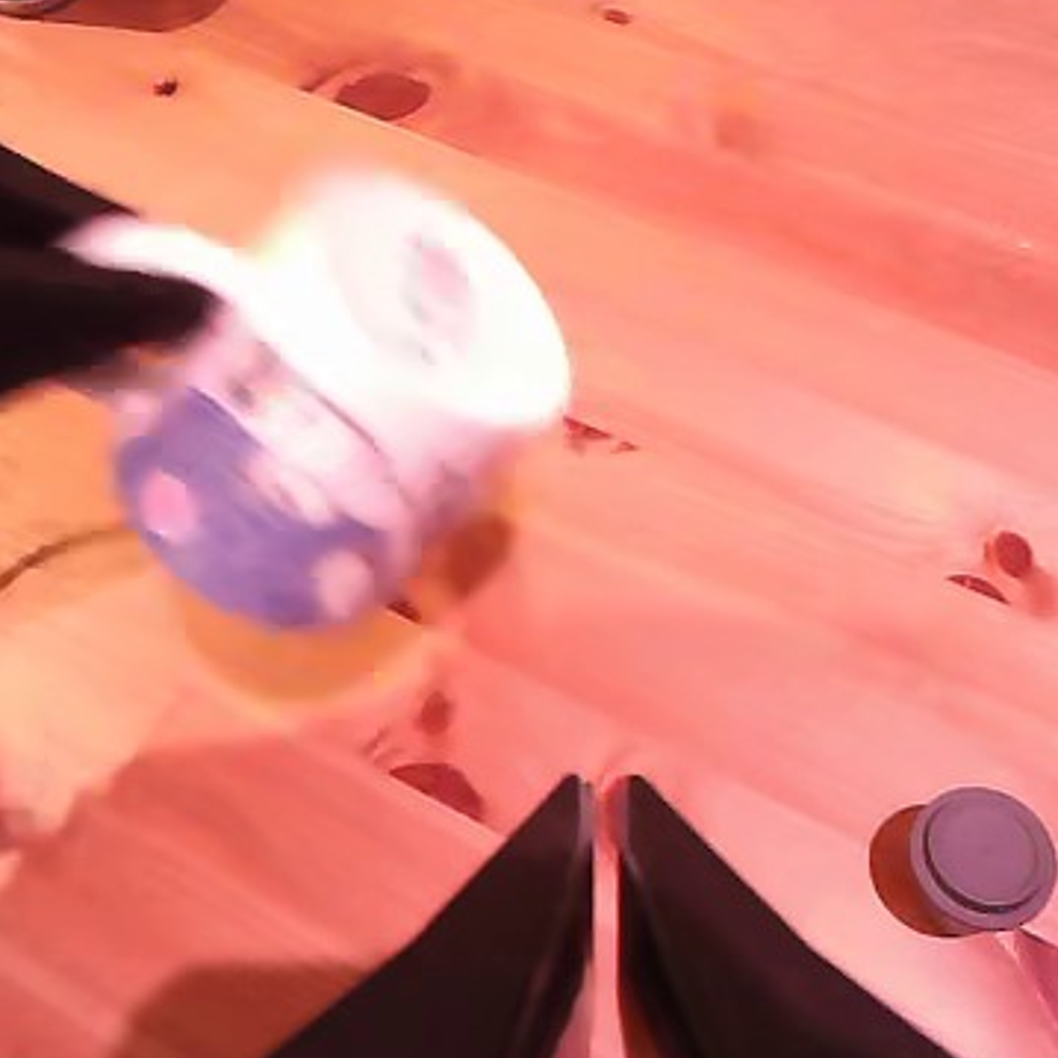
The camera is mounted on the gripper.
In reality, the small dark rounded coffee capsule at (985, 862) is 4cm wide.
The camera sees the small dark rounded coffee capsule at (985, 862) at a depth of 34cm.
